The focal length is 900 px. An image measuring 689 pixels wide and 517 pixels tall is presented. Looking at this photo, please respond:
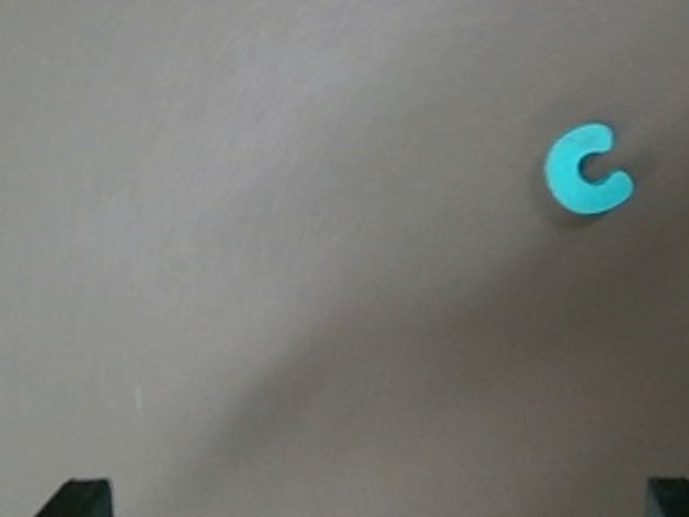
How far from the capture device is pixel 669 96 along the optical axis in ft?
0.793

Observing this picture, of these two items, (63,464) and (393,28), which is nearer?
(393,28)

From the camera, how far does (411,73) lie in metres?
0.247

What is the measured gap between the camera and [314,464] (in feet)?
0.884

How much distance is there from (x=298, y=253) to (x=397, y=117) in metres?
0.048

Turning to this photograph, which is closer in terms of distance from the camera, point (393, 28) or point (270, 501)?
point (393, 28)

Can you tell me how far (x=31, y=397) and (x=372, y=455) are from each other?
99mm

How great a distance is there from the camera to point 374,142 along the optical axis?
0.826 feet

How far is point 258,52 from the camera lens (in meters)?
0.250

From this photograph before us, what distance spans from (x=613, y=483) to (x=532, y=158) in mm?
98

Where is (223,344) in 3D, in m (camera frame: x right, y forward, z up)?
(-0.034, 0.266, -0.024)

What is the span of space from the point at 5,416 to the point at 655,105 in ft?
0.675

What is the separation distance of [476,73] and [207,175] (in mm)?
81

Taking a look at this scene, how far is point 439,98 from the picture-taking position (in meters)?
0.248

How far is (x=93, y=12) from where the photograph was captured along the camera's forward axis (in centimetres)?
25.2

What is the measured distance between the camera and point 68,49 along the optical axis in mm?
255

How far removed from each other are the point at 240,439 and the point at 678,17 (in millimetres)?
173

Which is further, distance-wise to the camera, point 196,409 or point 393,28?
point 196,409

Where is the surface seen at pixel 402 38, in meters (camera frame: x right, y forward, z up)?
(0.016, 0.246, 0.061)

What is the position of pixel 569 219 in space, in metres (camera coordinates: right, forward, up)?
(0.064, 0.250, 0.011)

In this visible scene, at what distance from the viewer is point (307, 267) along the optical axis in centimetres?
26.0
